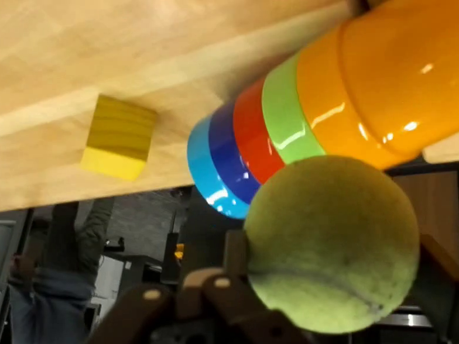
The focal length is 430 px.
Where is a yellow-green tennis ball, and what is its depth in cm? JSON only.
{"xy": [332, 245], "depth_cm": 13.1}
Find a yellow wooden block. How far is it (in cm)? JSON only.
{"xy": [119, 137], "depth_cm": 35.9}
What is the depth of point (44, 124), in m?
0.42
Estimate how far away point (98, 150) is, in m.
0.35
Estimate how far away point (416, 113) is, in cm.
20.8
